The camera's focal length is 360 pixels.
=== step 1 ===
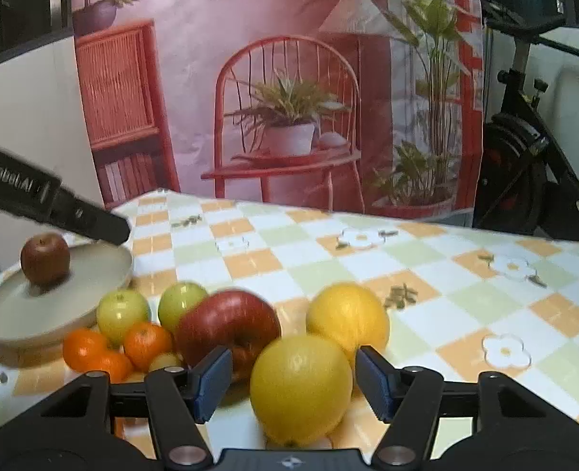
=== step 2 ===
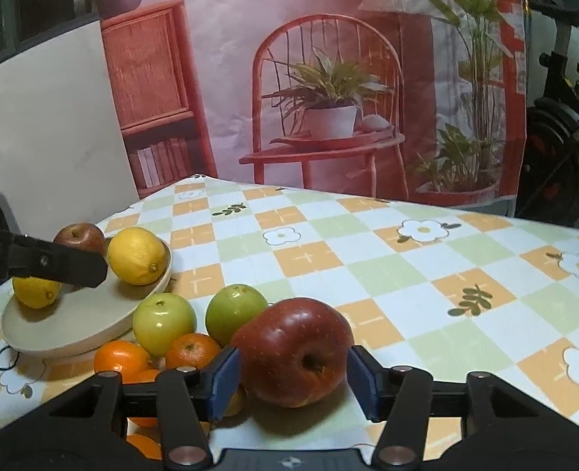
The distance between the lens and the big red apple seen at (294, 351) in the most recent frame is 173 mm.
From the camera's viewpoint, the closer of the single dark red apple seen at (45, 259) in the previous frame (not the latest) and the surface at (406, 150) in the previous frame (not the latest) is the single dark red apple seen at (45, 259) in the previous frame (not the latest).
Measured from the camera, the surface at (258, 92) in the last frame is 842 mm away.
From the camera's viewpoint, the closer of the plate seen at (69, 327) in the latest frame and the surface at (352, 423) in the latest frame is the surface at (352, 423) in the latest frame.
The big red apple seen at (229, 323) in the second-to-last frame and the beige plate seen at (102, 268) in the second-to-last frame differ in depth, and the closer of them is the big red apple.
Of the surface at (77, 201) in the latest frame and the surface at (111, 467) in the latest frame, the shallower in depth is the surface at (111, 467) in the latest frame.
